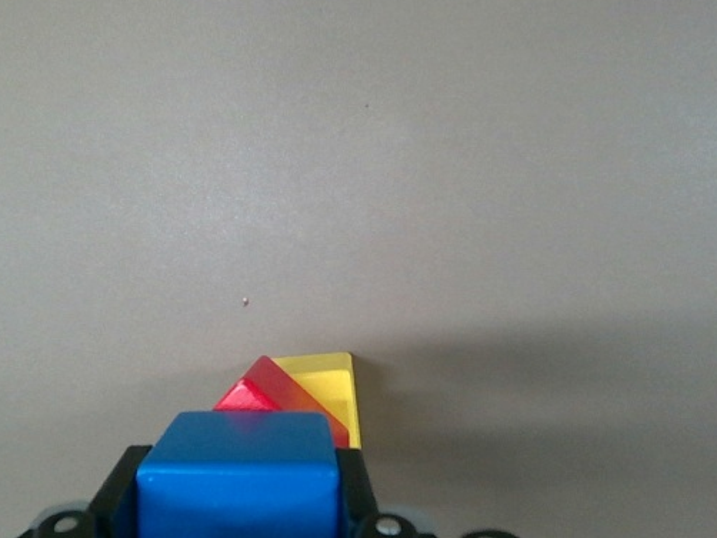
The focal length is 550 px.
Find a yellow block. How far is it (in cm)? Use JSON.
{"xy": [323, 374], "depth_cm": 24.0}
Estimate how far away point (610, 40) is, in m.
0.257
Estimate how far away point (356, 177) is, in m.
0.272
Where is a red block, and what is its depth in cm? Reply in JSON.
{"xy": [266, 388], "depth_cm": 20.7}
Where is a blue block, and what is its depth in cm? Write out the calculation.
Position in the image: (237, 485)
Edges: (139, 514), (336, 514)
Apparent span = 336 - 139 = 197 px
Real span ~ 4.7 cm
Distance = focal length * real span / apparent span = 550 * 4.7 / 197 = 13.1 cm
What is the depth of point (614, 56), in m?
0.257
